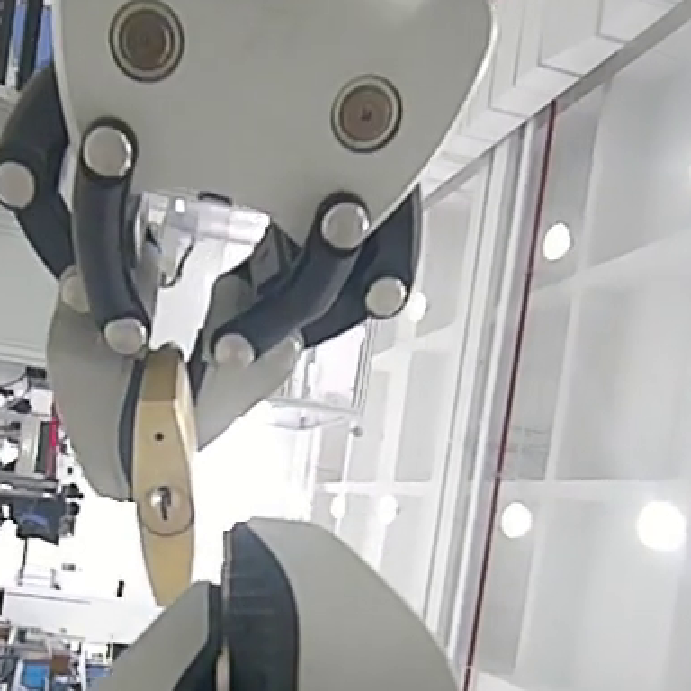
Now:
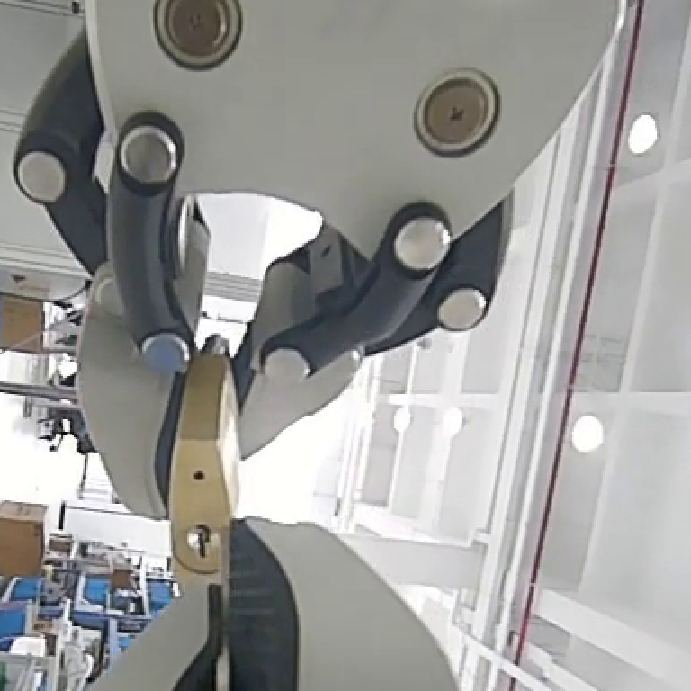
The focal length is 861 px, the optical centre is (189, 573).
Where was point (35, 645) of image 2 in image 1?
out of view
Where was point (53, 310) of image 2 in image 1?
out of view
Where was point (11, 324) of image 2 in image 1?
out of view
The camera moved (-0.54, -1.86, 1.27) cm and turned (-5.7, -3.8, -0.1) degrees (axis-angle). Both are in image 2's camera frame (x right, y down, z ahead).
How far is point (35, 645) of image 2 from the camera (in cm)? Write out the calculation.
In image 1: out of view, so can't triangulate
Depth by eye ≈ 447.2 cm
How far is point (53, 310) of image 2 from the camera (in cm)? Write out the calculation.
In image 1: out of view, so can't triangulate
Depth by eye ≈ 409.0 cm
